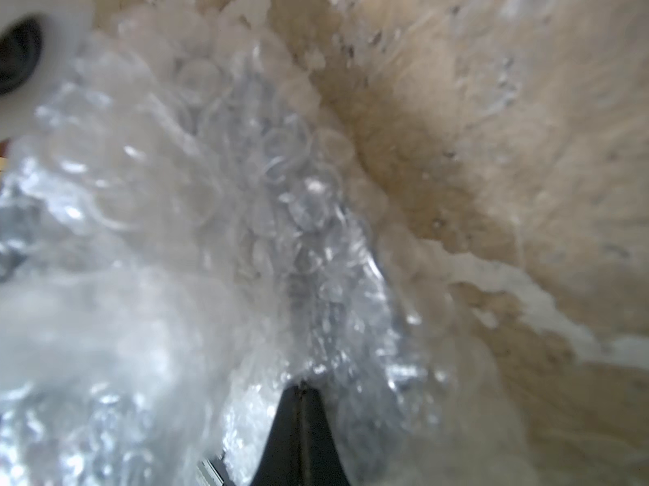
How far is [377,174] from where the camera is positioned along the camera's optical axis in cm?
6.8

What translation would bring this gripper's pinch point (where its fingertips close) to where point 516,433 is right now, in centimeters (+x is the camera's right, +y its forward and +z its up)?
(5.2, -2.9, 1.1)

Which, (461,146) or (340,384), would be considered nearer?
(461,146)

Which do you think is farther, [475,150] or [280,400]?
[280,400]

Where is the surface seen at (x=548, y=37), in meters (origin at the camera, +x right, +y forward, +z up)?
(0.035, 0.047, 0.030)

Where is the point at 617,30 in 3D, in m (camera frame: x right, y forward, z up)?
(0.041, 0.043, 0.028)

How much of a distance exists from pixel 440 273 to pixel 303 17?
66 millimetres

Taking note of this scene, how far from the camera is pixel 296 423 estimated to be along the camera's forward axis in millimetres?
74

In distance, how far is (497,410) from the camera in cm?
6.7

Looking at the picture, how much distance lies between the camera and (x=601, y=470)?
0.059m

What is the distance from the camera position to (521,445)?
0.066 metres

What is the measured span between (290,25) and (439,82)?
4.0 centimetres

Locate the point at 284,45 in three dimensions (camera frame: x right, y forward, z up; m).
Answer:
(-0.011, 0.071, 0.048)

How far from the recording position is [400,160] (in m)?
0.064

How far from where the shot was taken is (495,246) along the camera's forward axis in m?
0.058

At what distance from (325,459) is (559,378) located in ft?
0.166

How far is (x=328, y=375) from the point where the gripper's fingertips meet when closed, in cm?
2.3

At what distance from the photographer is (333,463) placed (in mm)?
62

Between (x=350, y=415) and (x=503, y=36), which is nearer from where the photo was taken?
(x=503, y=36)

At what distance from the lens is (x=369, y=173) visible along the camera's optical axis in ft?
0.225

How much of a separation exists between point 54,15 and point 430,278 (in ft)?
0.331

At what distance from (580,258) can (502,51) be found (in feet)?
0.118

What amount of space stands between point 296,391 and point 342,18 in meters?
0.094
